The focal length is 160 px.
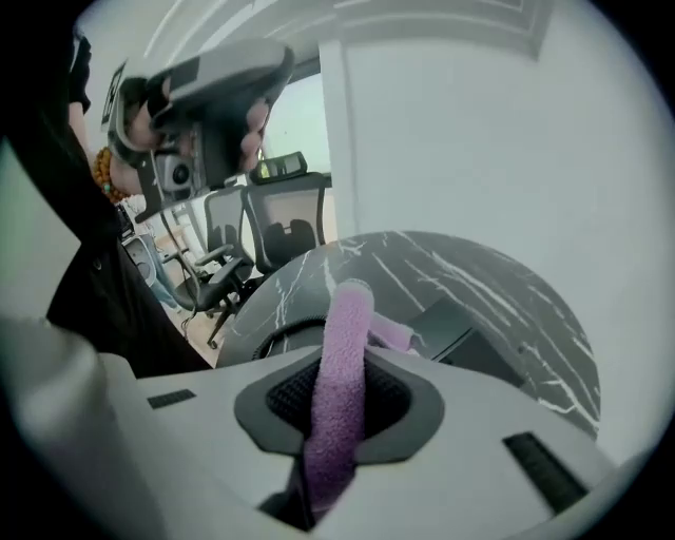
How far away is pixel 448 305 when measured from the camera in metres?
0.147

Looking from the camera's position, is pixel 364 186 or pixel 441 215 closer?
pixel 441 215

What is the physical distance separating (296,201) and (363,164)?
428 millimetres

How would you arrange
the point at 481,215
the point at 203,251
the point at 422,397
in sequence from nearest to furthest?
1. the point at 422,397
2. the point at 481,215
3. the point at 203,251

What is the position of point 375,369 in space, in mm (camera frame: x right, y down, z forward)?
(18, 54, 75)

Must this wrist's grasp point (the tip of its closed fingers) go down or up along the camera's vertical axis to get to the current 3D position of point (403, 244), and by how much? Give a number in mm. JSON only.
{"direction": "up", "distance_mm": 132}

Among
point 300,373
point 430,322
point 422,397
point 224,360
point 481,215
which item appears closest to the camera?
point 422,397

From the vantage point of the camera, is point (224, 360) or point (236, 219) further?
point (236, 219)

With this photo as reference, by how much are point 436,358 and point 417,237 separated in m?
0.477

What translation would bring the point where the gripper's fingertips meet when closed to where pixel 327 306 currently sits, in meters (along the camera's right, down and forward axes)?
(-0.021, 0.020, 0.195)

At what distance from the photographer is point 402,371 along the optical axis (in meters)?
0.066

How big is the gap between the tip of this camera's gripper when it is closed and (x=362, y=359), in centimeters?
2.8

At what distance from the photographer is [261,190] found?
830 millimetres

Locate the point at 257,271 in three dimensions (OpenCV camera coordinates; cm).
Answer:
(-55.6, 2.0, 98.1)

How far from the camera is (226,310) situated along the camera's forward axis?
1040mm

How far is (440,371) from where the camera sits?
61mm

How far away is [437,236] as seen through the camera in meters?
0.515

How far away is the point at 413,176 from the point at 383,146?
194 mm

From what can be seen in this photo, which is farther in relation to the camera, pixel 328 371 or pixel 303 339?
pixel 303 339

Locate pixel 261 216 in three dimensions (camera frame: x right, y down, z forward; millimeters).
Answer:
(-481, -309, 863)

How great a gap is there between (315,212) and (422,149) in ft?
2.082

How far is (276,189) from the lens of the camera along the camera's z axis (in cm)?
83.9

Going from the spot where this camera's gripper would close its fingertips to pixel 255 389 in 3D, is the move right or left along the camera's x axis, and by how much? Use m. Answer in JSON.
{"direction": "left", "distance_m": 0.028}

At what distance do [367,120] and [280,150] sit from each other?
2.513 feet

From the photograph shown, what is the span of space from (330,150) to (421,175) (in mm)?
436

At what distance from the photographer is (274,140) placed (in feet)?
3.130

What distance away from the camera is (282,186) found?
2.751ft
